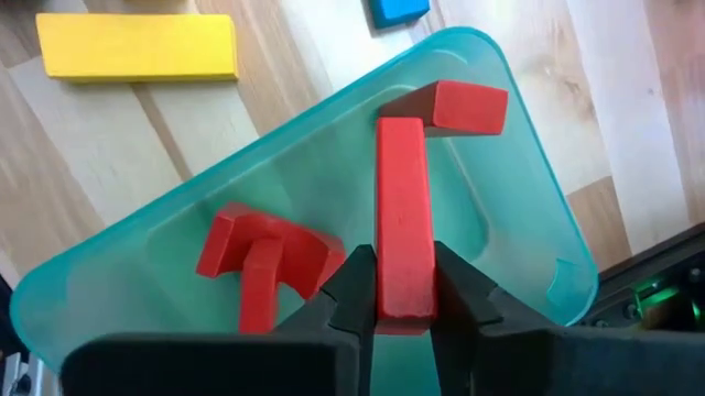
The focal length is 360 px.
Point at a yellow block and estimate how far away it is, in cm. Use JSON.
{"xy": [101, 47], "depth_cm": 14.7}
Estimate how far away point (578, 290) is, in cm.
14.9
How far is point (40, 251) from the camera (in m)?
0.172
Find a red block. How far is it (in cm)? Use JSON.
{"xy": [243, 226], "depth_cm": 16.3}
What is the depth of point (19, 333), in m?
0.113
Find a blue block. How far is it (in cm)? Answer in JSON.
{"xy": [398, 17], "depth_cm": 16.5}
